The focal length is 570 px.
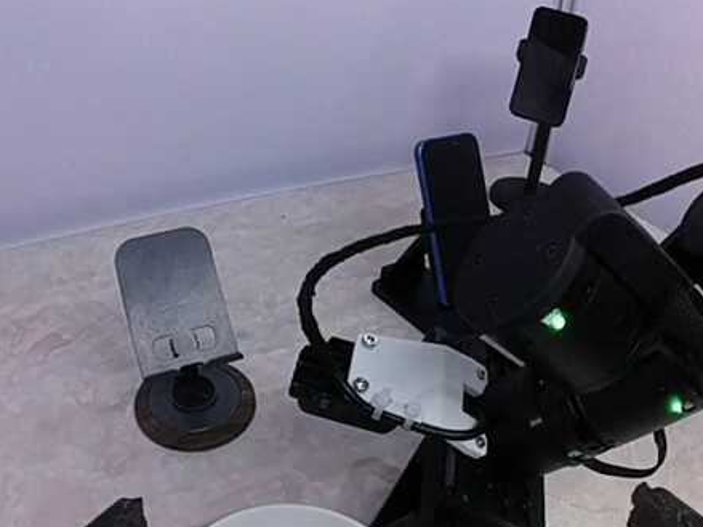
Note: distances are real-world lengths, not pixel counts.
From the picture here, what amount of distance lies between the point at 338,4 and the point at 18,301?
1.686 ft

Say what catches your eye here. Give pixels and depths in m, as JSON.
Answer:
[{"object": "stand", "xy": [176, 308], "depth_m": 0.369}]

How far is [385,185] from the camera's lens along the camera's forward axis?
2.557 ft

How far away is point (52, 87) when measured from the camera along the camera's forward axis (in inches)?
21.39

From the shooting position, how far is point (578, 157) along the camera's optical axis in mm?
936

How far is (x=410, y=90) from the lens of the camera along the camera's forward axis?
0.80 m

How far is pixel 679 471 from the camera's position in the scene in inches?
14.52

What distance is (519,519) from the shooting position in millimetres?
254

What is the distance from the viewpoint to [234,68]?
0.65 meters

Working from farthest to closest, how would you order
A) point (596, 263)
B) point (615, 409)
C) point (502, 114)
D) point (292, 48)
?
point (502, 114), point (292, 48), point (615, 409), point (596, 263)

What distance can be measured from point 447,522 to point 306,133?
23.10 inches

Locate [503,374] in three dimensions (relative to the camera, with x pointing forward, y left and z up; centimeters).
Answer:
(30.1, -8.4, -6.1)

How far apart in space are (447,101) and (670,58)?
0.36 meters

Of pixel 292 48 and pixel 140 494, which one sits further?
pixel 292 48

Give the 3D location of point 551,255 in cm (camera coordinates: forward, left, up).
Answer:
(17.9, -6.6, 0.3)

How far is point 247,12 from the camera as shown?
2.029 feet

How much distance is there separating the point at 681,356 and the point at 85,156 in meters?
0.62

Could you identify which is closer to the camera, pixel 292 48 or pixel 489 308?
pixel 489 308
